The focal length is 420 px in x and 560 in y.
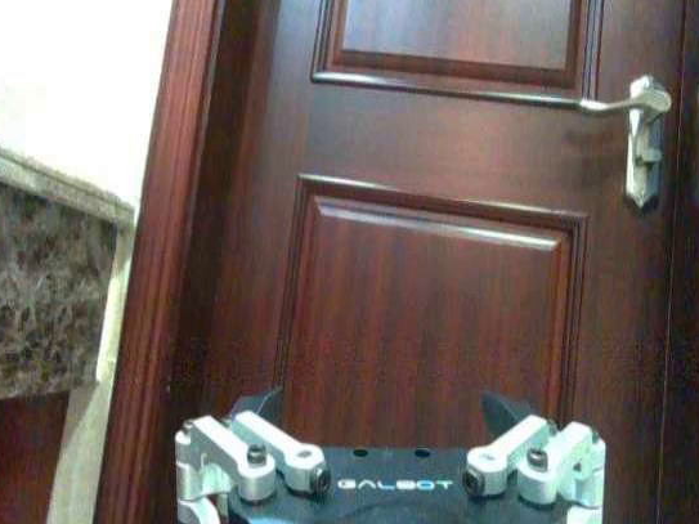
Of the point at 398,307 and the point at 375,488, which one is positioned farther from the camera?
the point at 398,307

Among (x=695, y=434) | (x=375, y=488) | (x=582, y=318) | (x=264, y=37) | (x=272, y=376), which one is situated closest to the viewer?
(x=375, y=488)

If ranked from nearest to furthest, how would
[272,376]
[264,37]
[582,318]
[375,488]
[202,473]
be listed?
[375,488], [202,473], [582,318], [272,376], [264,37]

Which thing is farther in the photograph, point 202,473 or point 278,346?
point 278,346

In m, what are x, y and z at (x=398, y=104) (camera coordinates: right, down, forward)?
(0.078, -0.186, 0.657)

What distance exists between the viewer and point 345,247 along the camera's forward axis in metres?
0.65

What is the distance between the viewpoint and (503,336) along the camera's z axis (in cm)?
59.3

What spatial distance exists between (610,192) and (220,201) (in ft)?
1.91

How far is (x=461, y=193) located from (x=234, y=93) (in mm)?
377

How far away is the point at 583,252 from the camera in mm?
584

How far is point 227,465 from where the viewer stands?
13.5cm

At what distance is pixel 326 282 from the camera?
0.65 m

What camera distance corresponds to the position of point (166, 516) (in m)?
0.60

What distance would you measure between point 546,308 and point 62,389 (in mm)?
652

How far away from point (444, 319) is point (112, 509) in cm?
48.9

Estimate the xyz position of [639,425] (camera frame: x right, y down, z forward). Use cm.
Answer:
(39.1, 16.6, 54.7)

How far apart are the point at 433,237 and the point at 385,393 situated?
0.618 ft

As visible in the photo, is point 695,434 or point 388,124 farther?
point 388,124

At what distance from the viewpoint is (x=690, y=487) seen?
466 mm

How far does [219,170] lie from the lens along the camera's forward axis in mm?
651

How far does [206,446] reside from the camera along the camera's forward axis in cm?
14.5

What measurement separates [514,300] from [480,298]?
0.05m

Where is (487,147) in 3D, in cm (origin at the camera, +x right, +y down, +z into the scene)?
(20.9, -13.0, 62.5)
